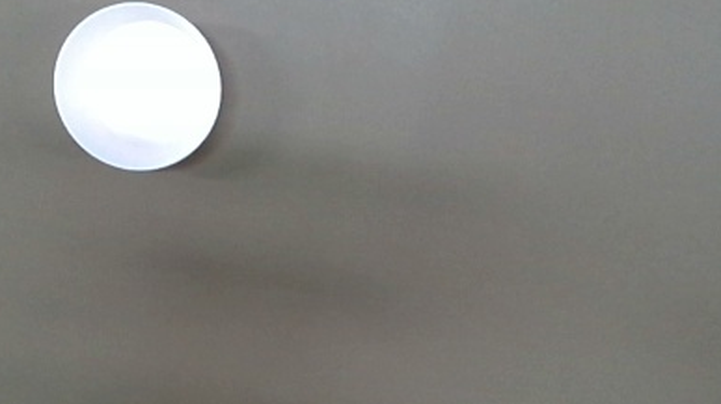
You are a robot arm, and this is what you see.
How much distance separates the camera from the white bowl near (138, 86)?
54.7 centimeters
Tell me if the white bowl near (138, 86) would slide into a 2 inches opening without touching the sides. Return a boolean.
false
